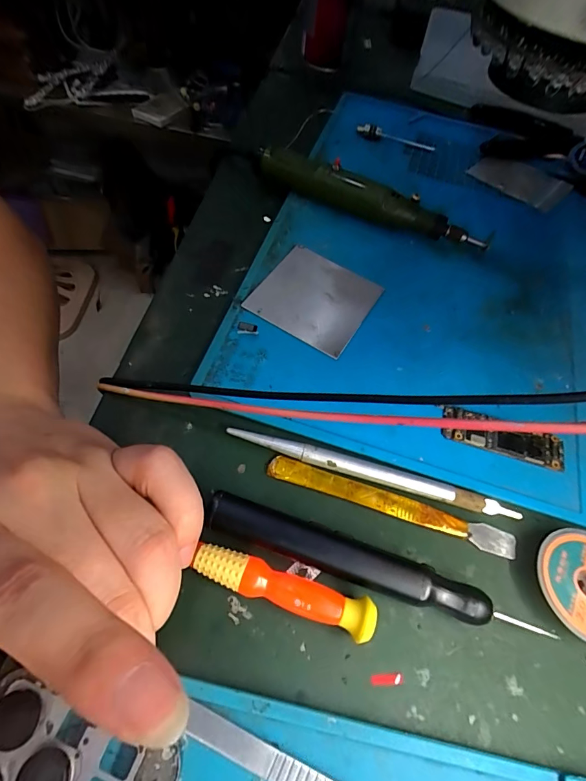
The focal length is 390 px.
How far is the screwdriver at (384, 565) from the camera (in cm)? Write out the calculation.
Edges: (209, 506), (557, 635)
Actual size parallel to the image plane ≈ 15.8 cm
Size in the image = √((557 − 209)² + (635 − 506)²) = 371 px
Depth = focal length × actual size ÷ size in the image = 390 × 15.8 ÷ 371 = 16.6 cm
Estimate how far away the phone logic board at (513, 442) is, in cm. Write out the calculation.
Edges: (442, 414), (564, 450)
Actual size parallel to the image plane ≈ 6.7 cm
Size in the image = √((564 − 442)² + (450 − 414)²) = 127 px
Depth = focal length × actual size ÷ size in the image = 390 × 6.7 ÷ 127 = 20.6 cm
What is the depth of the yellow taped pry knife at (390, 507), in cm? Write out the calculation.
Edges: (269, 463), (515, 548)
Actual size parallel to the image plane ≈ 12.5 cm
Size in the image = √((515 − 269)² + (548 − 463)²) = 260 px
Depth = focal length × actual size ÷ size in the image = 390 × 12.5 ÷ 260 = 18.8 cm
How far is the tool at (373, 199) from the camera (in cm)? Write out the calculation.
Edges: (257, 158), (488, 245)
Actual size parallel to the image plane ≈ 17.1 cm
Size in the image = √((488 − 257)² + (245 − 158)²) = 247 px
Depth = focal length × actual size ÷ size in the image = 390 × 17.1 ÷ 247 = 27.0 cm
